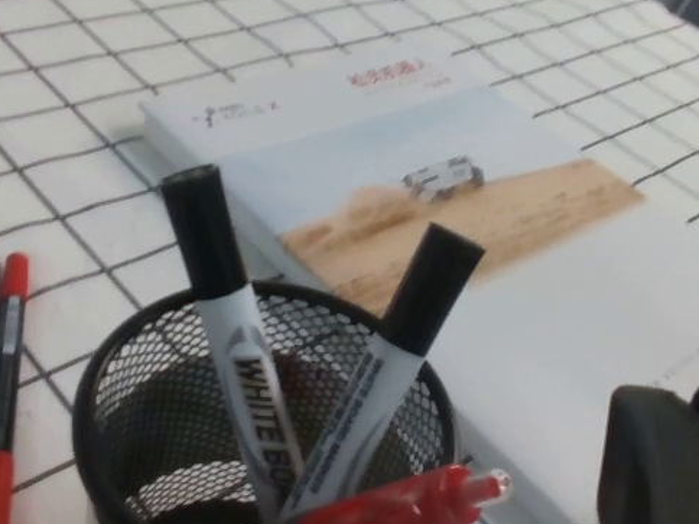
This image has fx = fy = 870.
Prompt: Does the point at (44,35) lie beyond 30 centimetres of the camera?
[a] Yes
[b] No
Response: [a]

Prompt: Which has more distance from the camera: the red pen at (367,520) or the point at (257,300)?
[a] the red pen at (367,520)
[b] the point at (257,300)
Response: [b]

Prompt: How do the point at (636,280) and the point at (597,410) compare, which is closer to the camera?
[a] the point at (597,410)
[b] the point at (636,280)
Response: [a]

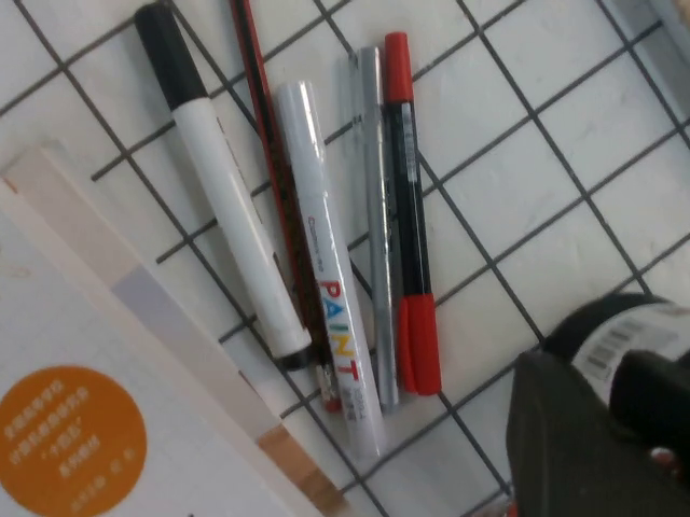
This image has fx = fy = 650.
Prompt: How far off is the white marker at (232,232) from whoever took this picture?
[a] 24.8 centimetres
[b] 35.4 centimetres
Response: [a]

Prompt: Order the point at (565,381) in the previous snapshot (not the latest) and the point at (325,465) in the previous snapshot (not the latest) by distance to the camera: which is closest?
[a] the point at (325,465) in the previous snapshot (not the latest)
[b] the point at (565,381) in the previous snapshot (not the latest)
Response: [a]

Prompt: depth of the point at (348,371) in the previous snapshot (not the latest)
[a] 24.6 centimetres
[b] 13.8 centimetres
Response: [a]

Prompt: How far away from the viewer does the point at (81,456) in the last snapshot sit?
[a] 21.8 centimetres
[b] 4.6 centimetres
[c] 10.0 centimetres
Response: [a]

